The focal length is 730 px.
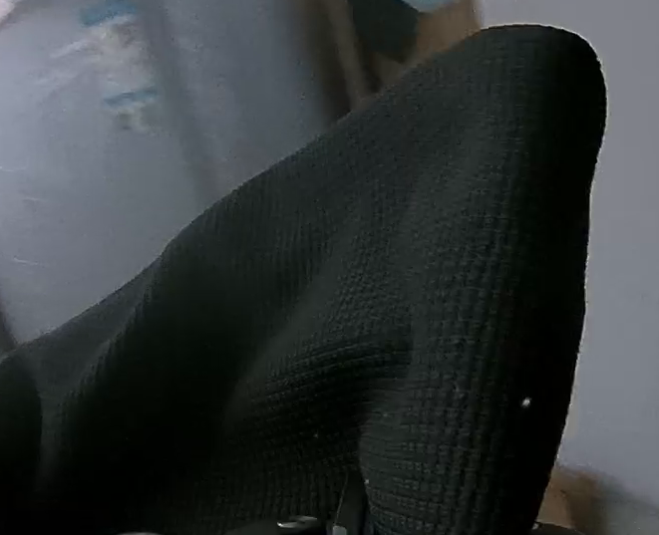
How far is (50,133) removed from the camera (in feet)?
2.769

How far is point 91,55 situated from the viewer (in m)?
0.773

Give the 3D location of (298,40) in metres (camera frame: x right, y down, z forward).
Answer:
(-0.045, -0.302, 0.954)

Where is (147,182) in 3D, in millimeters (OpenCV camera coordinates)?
(-207, -96, 817)

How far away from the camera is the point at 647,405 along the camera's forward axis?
593 mm

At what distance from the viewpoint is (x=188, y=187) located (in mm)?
803

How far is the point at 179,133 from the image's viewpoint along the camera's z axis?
788mm

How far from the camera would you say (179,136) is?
0.790 m

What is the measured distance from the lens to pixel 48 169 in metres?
0.870

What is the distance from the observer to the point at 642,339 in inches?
22.45

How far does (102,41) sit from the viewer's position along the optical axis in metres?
0.760
